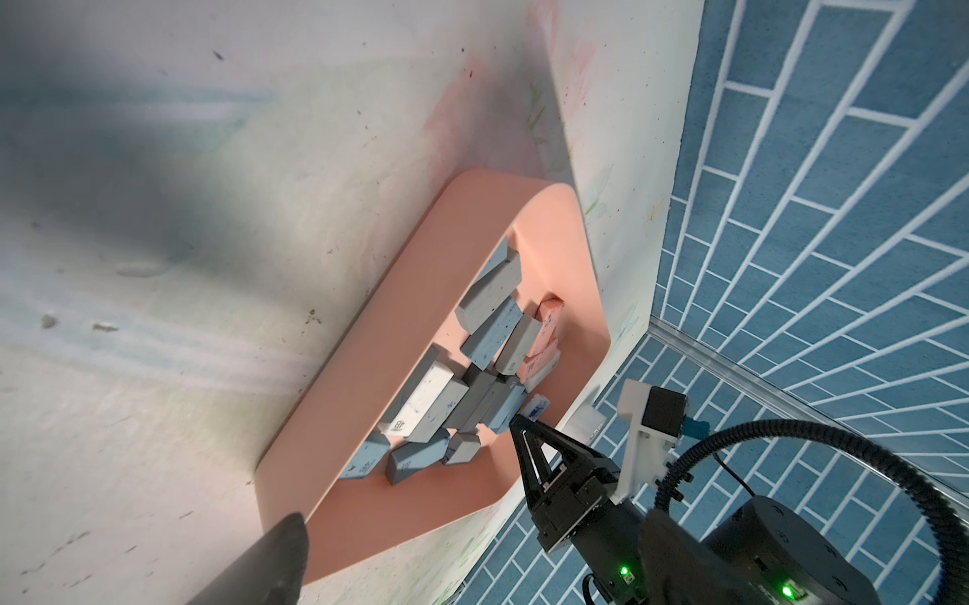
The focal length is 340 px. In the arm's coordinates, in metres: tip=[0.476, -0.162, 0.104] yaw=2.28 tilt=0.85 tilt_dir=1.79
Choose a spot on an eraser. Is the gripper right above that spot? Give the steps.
Eraser: pixel (482, 345)
Going straight down, the gripper lands at: (371, 398)
Gap right in the image ≈ 0.078 m
Gap up in the image ≈ -0.058 m, ignoring height (the point only appears above the landing spot because of the viewpoint)
Image right, in the arm's axes = (cos(yaw), sin(yaw)) = (cos(2.28), sin(2.28)) = (-0.651, 0.759)
Image up, in the arm's axes = (-sin(yaw), cos(yaw)) = (-0.759, -0.651)
Move = gap right * image right + gap up * image up = 0.078 * (-0.651, 0.759) + (-0.058) * (-0.759, -0.651) = (-0.007, 0.097) m
Goal = tip + move = (0.476, -0.162) + (-0.007, 0.097) = (0.469, -0.065) m
Length of the move = sqrt((-0.007)^2 + 0.097^2) = 0.097 m
Lined up (within 0.02 m)? 0.097 >= 0.02, so no
